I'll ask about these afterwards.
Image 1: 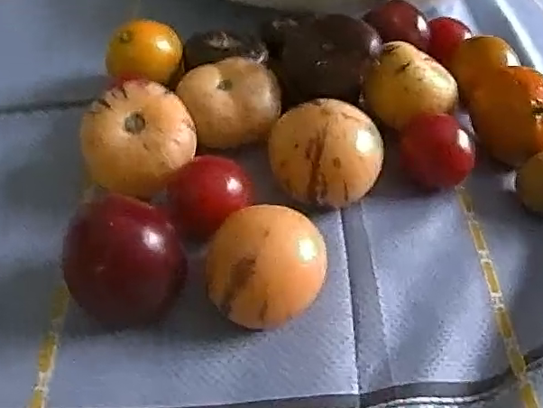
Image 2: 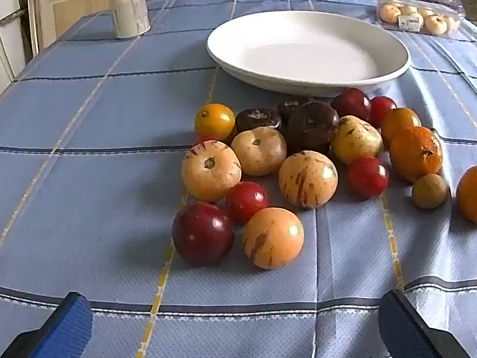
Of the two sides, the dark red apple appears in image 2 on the right.
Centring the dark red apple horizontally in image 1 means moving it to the right.
